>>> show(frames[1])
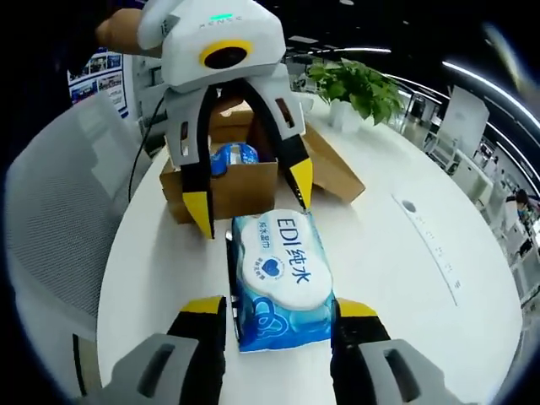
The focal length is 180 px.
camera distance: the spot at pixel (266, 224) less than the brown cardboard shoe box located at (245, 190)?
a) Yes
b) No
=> a) Yes
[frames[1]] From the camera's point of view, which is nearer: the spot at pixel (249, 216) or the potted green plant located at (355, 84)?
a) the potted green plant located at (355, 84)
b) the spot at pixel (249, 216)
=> b) the spot at pixel (249, 216)
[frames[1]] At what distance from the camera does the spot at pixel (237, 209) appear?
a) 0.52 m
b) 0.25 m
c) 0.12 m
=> b) 0.25 m
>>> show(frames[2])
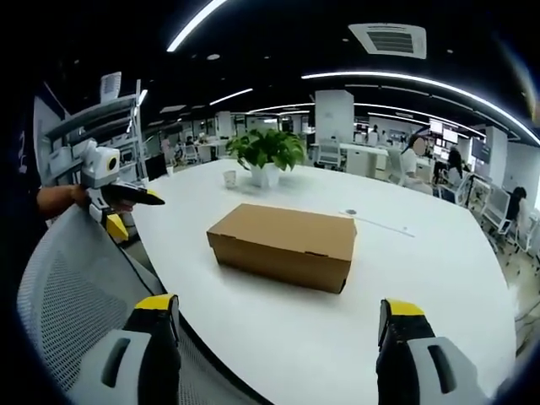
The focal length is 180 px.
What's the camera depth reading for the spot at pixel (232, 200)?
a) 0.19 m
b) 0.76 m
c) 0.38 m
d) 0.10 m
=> b) 0.76 m
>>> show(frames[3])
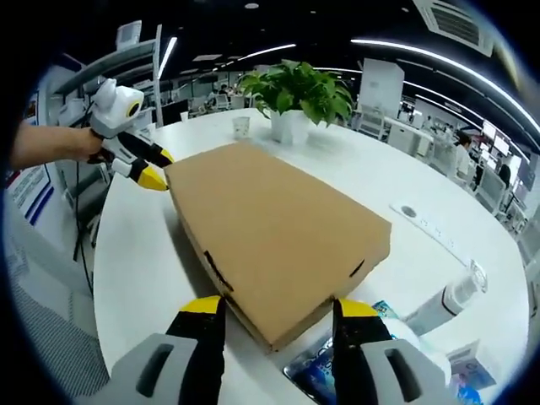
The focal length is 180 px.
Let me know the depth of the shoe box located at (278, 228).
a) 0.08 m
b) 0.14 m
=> b) 0.14 m
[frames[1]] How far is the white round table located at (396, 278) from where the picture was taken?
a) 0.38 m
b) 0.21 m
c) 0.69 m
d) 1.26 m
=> b) 0.21 m
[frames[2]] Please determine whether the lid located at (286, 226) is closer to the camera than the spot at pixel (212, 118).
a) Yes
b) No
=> a) Yes
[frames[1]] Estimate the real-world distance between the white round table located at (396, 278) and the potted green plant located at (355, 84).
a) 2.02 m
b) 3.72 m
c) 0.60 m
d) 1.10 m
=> c) 0.60 m
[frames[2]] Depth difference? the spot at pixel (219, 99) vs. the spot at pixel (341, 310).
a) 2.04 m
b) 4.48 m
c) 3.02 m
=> b) 4.48 m
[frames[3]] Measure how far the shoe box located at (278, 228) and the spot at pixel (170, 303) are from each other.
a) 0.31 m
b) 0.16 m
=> b) 0.16 m
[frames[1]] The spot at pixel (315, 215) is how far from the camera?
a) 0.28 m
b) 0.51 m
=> a) 0.28 m
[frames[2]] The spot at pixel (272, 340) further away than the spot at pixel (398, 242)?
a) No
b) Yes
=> a) No
